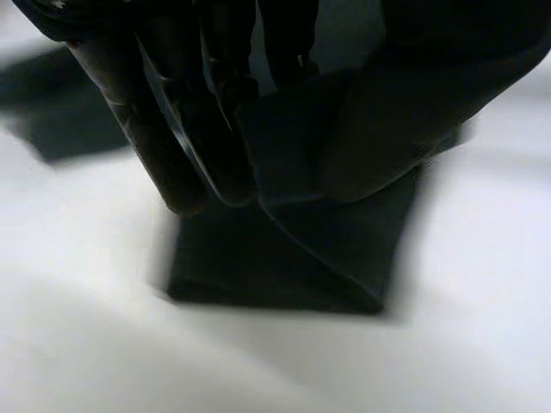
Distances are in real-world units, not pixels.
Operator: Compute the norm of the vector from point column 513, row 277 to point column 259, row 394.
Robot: roughly 0.204 m
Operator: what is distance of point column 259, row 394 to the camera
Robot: 0.239 m from the camera.
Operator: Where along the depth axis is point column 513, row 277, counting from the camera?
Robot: I'd say 0.247 m.
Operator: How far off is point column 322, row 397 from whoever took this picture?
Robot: Close to 0.233 m.
